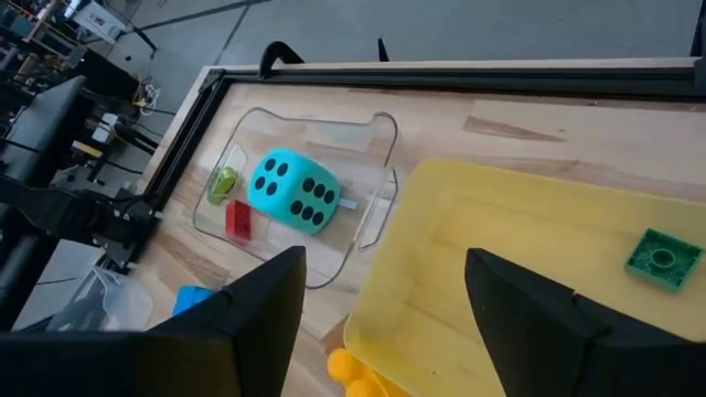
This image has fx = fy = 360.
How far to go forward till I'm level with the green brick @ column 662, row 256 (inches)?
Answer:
~4.8 in
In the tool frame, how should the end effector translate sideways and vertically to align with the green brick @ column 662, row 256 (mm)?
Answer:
203 mm to the right, 67 mm down
